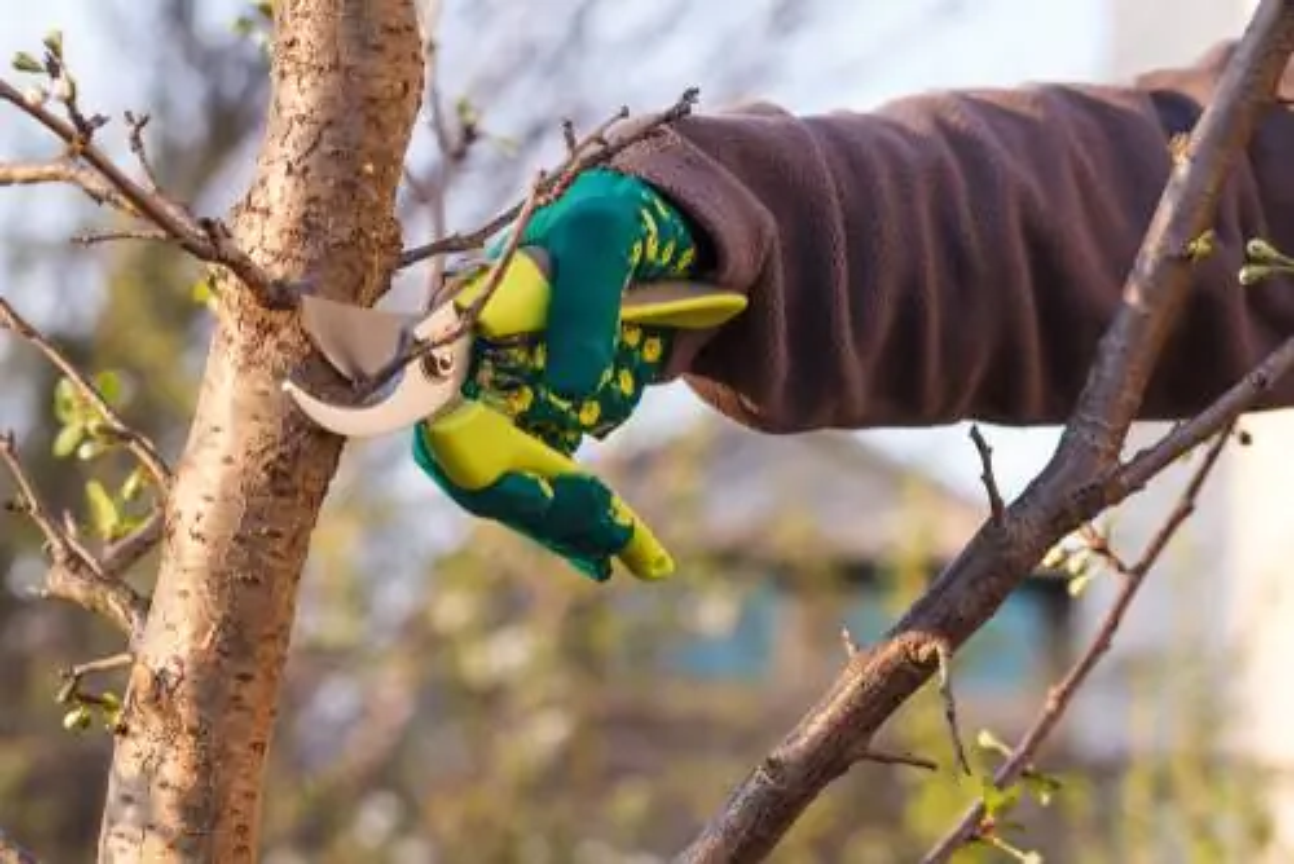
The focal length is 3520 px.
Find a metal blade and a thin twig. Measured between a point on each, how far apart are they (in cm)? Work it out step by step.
Metal blade: pixel (402, 389), depth ≈ 150.6 cm
Thin twig: pixel (552, 182), depth ≈ 154.0 cm
Gap across the image ≈ 11.1 cm
Depth gap = 154.0 − 150.6 = 3.4 cm
Total distance = √(gap across the image² + depth gap²) = √(11.1² + 3.4²) = 11.6 cm
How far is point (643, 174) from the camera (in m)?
1.617
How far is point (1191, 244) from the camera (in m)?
1.692
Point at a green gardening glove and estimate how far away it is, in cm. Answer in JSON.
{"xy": [575, 360], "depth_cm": 152.6}
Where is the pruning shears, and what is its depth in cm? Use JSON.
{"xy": [449, 368], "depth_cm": 151.4}
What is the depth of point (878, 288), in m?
1.800
